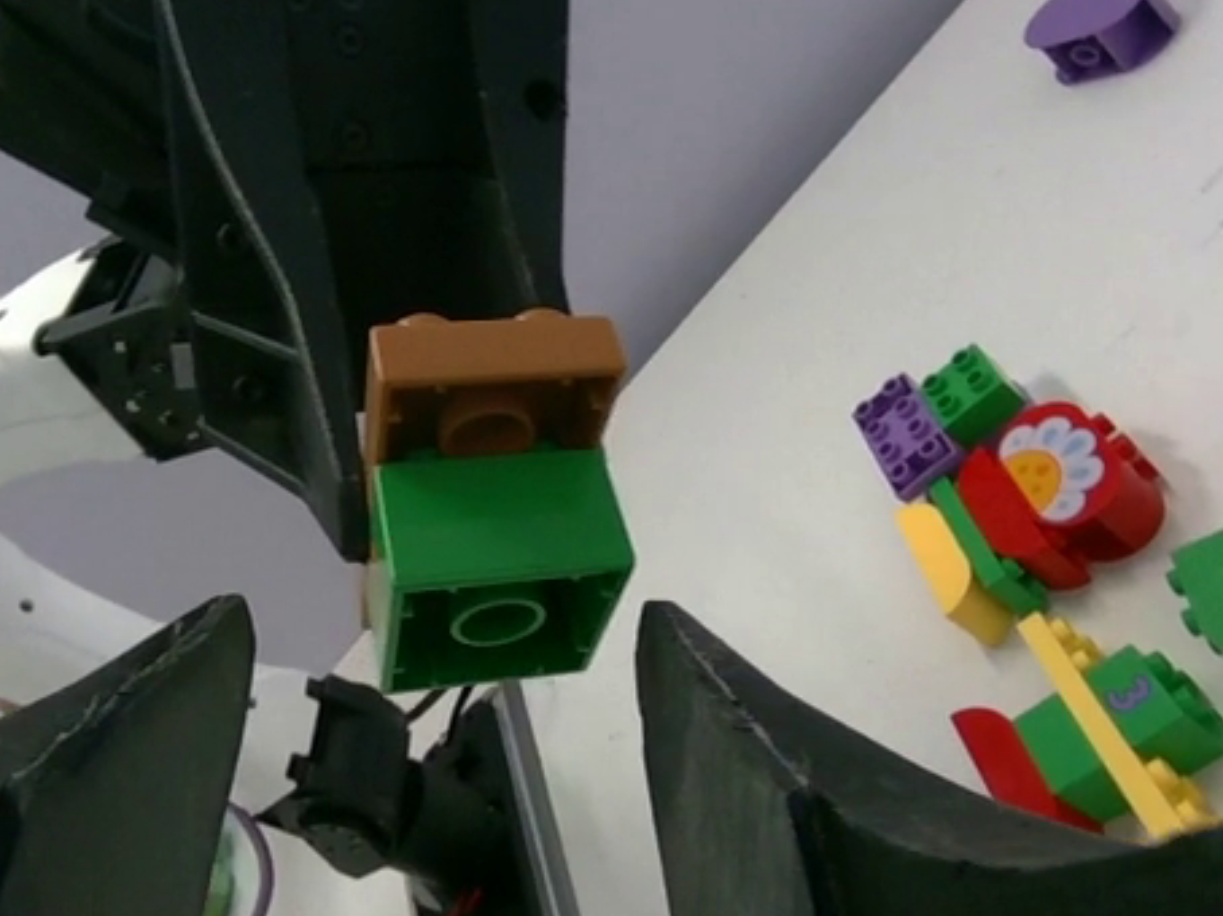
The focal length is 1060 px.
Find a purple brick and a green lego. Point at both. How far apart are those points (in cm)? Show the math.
Purple brick: at (903, 432), depth: about 47.3 cm
Green lego: at (502, 553), depth: about 13.5 cm
Gap across the image: about 19.0 cm
Depth gap = 47.3 - 13.5 = 33.8 cm
Total distance = sqrt(gap across the image^2 + depth gap^2) = sqrt(19.0^2 + 33.8^2) = 38.8 cm
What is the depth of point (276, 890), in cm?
83.8
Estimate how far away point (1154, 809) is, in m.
0.320
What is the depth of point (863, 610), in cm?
49.4
